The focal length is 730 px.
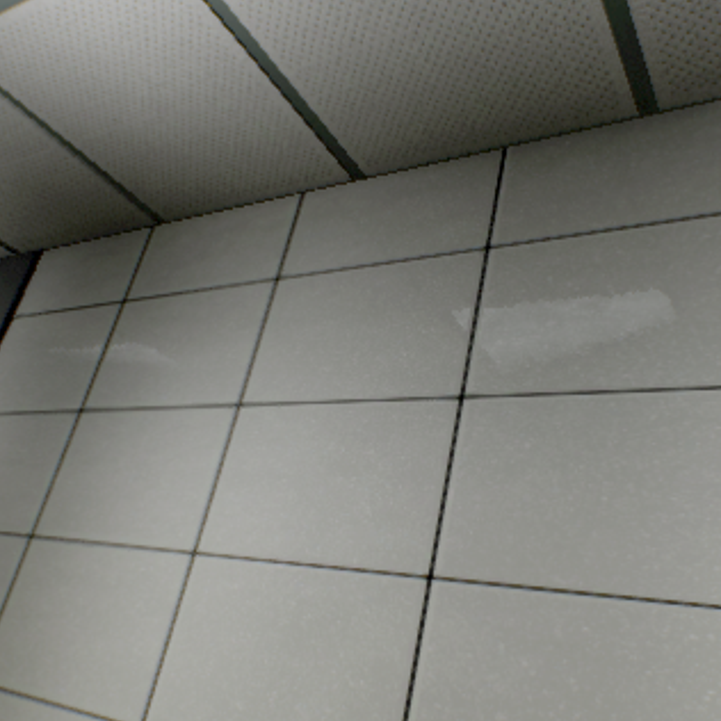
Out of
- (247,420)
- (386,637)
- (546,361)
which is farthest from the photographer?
(247,420)

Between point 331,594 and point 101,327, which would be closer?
point 331,594

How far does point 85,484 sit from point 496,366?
1575 millimetres

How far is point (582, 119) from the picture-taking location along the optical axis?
212 cm

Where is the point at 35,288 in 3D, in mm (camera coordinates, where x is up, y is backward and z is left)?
(328, -3549, 1487)

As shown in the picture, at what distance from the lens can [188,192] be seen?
2.93m

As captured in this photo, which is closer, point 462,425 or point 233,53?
point 462,425

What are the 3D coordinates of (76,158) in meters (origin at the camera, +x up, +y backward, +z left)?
(0.76, -2.90, 1.06)

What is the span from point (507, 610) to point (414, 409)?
0.62m

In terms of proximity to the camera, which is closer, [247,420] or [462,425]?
[462,425]

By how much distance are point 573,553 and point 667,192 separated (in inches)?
39.3

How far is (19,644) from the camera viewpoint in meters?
2.47

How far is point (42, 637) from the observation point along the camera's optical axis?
2424 mm

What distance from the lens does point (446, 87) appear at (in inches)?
84.2

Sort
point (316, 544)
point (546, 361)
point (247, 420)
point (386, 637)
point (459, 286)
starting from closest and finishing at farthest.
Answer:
point (386, 637) → point (546, 361) → point (316, 544) → point (459, 286) → point (247, 420)

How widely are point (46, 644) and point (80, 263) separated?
1711 mm

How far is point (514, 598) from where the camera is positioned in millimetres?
1629

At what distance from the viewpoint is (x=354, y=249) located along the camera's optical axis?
2.48 metres

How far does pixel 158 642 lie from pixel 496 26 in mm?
1945

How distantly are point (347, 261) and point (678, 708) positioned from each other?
5.39 feet

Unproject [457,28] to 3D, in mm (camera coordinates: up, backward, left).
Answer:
(877, -1949, -265)

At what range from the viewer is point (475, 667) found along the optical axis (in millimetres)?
1606

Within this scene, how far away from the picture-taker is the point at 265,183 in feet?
9.06
